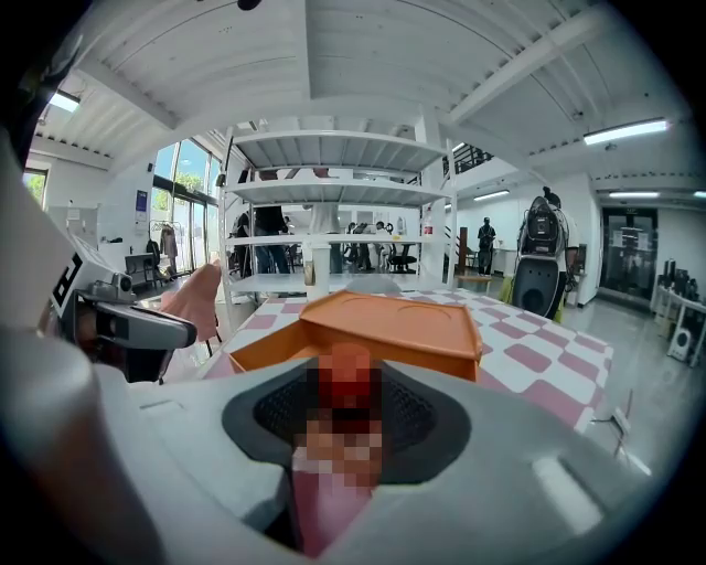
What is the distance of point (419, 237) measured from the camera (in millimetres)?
1300

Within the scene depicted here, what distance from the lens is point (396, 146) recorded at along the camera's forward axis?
121.2 centimetres

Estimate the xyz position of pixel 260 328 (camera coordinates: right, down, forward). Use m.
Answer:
(-0.197, 0.110, 0.337)

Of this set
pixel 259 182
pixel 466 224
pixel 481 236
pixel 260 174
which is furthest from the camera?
pixel 466 224

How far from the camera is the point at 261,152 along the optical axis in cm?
123.5

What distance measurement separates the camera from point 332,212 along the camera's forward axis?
5.869 ft

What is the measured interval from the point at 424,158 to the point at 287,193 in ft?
4.537

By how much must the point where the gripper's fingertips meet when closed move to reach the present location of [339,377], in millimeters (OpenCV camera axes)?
(1, 3, -21)

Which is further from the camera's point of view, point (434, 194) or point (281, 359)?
point (434, 194)

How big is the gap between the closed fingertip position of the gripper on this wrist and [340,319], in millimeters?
129

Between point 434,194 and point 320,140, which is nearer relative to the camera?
point 320,140

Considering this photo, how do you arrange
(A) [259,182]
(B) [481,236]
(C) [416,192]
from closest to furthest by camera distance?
(A) [259,182]
(C) [416,192]
(B) [481,236]

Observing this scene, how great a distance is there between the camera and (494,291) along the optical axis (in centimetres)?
243.1

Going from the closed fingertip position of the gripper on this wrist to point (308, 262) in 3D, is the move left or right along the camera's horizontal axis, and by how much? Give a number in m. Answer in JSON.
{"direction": "left", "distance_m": 0.107}

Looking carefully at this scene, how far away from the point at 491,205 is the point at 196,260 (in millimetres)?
9269

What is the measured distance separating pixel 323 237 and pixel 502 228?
4.839 metres

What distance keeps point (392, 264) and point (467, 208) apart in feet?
12.248

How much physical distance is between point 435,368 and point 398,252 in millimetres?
3380

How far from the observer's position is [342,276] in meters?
1.723

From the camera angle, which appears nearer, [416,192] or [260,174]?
[416,192]

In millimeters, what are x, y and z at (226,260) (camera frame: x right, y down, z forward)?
(-986, -144, 1155)

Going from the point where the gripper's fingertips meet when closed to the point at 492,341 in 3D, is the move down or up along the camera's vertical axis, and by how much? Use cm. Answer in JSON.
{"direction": "down", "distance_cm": 7.1}

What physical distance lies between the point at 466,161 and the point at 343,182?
495.7 cm

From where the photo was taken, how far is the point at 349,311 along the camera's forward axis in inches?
10.37

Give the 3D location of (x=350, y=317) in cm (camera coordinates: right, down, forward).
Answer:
(0.1, 5.7, 24.4)

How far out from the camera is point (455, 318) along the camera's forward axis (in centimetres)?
22.1

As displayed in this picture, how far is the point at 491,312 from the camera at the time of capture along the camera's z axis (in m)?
0.392
